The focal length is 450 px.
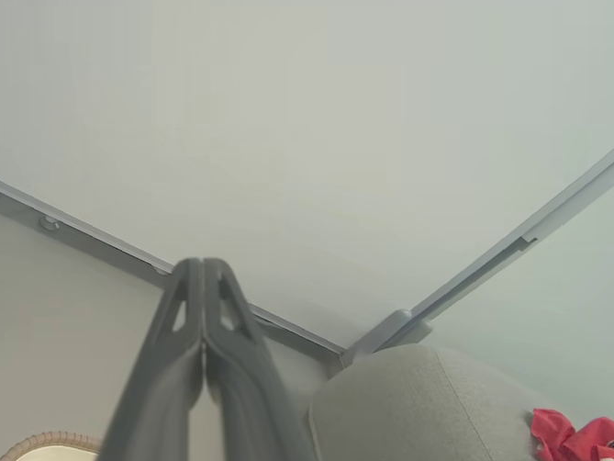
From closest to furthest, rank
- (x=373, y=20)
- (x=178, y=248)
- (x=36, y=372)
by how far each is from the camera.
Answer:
1. (x=36, y=372)
2. (x=373, y=20)
3. (x=178, y=248)

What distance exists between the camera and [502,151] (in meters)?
0.828

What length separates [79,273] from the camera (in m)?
0.745

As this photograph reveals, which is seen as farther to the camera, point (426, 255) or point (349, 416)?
point (426, 255)

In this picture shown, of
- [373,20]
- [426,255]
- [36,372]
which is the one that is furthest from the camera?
[426,255]

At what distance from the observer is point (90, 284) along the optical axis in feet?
2.446

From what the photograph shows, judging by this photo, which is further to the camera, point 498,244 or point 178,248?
point 498,244

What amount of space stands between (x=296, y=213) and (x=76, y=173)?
1.255 feet

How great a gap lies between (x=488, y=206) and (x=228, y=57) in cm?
54.7

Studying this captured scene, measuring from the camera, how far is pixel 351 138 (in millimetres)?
746

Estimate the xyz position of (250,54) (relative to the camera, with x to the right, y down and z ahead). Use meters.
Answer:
(-0.079, -0.247, 0.630)

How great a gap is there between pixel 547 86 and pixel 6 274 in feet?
2.935

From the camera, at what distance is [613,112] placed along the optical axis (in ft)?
2.707

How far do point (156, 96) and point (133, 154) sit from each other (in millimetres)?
102

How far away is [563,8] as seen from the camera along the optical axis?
700mm

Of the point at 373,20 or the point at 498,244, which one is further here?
the point at 498,244

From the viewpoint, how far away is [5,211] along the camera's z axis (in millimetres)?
718

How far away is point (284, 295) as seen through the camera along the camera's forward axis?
3.050 feet

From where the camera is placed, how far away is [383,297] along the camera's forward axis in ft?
3.244

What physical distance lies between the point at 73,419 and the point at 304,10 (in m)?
0.637

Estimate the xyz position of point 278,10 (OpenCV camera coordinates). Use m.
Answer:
(-0.038, -0.294, 0.607)

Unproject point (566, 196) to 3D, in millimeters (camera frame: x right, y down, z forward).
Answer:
(468, -60, 924)

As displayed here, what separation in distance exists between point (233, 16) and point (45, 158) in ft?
1.180
